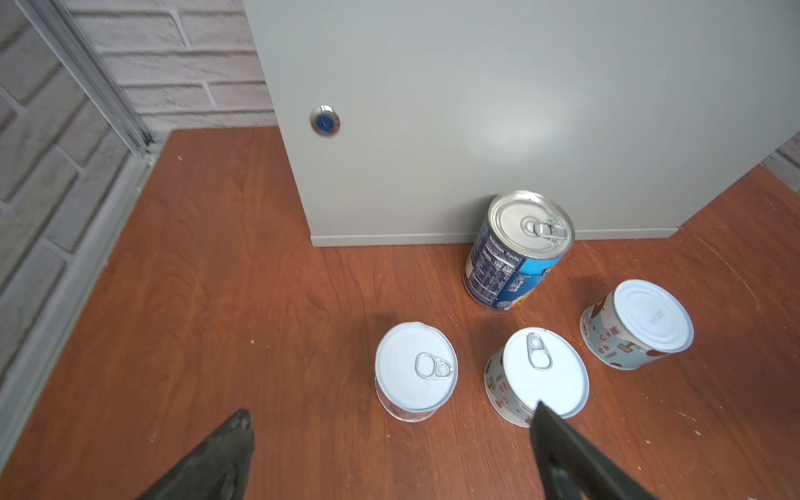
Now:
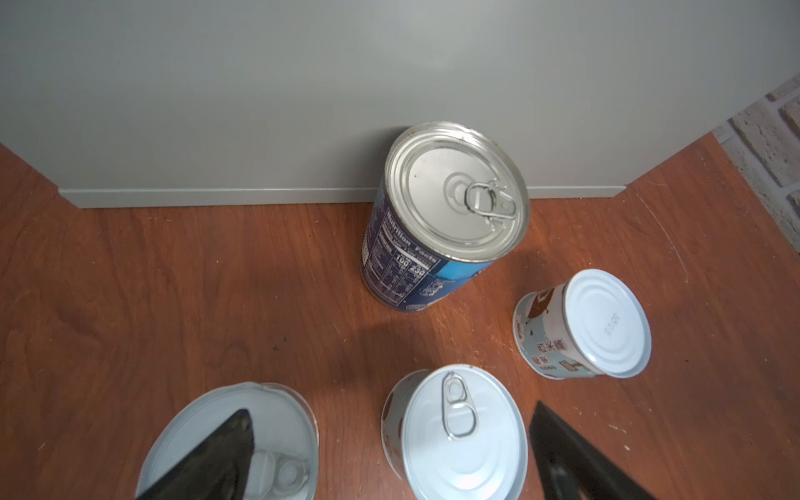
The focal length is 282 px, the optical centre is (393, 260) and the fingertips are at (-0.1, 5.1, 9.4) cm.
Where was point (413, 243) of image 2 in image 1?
[505, 250]
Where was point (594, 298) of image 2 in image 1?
[640, 299]
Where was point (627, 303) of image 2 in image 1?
[670, 304]
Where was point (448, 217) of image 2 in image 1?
[524, 238]
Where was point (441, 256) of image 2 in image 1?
[522, 256]
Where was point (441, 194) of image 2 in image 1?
[519, 227]
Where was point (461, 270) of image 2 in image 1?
[535, 265]
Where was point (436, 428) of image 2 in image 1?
[524, 361]
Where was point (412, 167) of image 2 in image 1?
[501, 214]
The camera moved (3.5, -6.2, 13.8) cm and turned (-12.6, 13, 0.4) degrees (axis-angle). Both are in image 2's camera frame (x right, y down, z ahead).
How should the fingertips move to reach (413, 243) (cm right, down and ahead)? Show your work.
Match in image 1: (505, 250)
Lens distortion: small
Corrected for the turn = (505, 250) rotated by (12.6, -13, -0.4) degrees = (438, 188)
Parallax in y = 188 - 243 = -55 px
Pixels from centre = 188 - 260 = -72 px
Depth = (focal length * move down - pixels from centre * move ahead) / parallax = (282 * (-6.2) - (-72) * 13.8) / (-55) = (-1748.4 - (-993.6)) / (-55) = -754.8 / (-55) = 13.7 cm
Right of the camera = (x - centre x) * depth / focal length = (413 - 393) * 13.7 / 282 = 1.0 cm
Down from the camera = (y - centre y) * depth / focal length = (243 - 260) * 13.7 / 282 = -0.8 cm
From the fingertips = (right, down, depth) - fingertips = (1.0, -0.8, 13.7) - (-0.1, 5.1, 9.4) = (1.1, -5.9, 4.3) cm
Between the fingers? no
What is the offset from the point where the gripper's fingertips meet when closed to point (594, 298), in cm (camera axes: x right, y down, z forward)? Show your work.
Match in image 1: (640, 299)
Lens distortion: small
Corrected for the turn = (640, 299) rotated by (12.6, -13, -0.4) degrees = (543, 234)
Parallax in y = 234 - 298 = -64 px
Pixels from centre = 234 - 260 = -26 px
Depth = (focal length * move down - pixels from centre * move ahead) / parallax = (282 * (-6.2) - (-26) * 13.8) / (-64) = (-1748.4 - (-358.8)) / (-64) = -1389.6 / (-64) = 21.7 cm
Right of the camera ~ 15.6 cm
Down from the camera ~ 2.7 cm
From the fingertips = (right, down, depth) - fingertips = (15.6, 2.7, 21.7) - (-0.1, 5.1, 9.4) = (15.7, -2.4, 12.3) cm
Between the fingers? no
